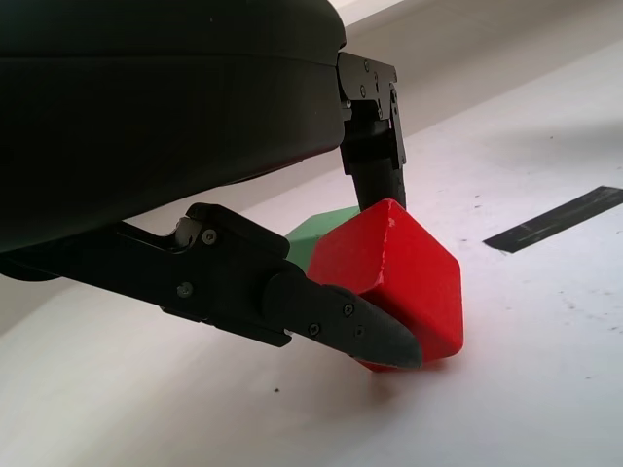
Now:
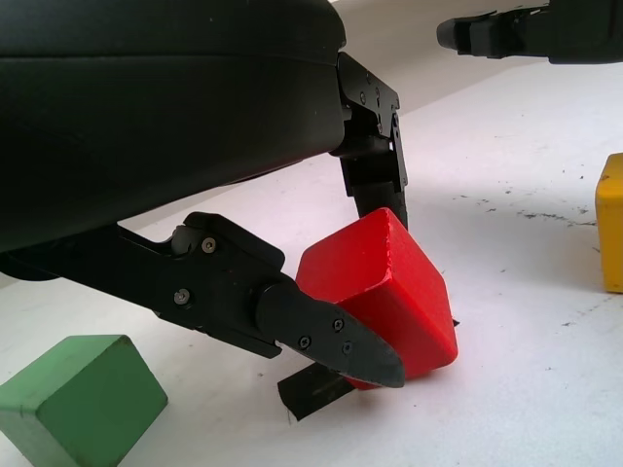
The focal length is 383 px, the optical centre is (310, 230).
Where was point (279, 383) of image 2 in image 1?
[489, 239]
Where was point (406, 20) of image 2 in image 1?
out of view
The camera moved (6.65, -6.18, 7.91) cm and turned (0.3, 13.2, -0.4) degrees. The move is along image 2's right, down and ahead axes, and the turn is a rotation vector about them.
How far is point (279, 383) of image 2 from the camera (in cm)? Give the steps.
In image 1: (489, 239)
Lens distortion: small
Without the rotation = (489, 239) rotated by (-0.3, -13.2, 0.4) degrees = (390, 241)
Shift in y = 241 - 383 = -142 px
Pixels from centre = 241 - 230 = 11 px
Depth = (focal length * move down - pixels from centre * move ahead) / shift = (383 * (-6.18) - 11 * 7.91) / (-142) = (-2366.94 - 87.01) / (-142) = -2453.95 / (-142) = 17.3 cm
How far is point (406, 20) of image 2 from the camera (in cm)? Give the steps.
In image 1: out of view, so can't triangulate
Depth by eye: about 58.3 cm
